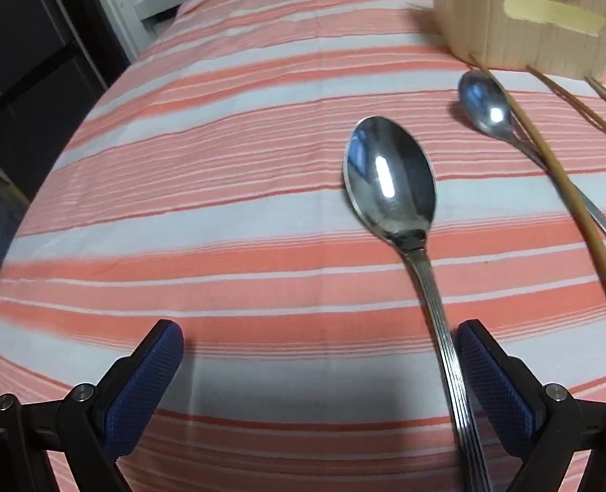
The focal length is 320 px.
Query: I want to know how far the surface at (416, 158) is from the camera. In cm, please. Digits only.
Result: 13.5
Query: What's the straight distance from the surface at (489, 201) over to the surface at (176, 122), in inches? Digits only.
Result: 8.8
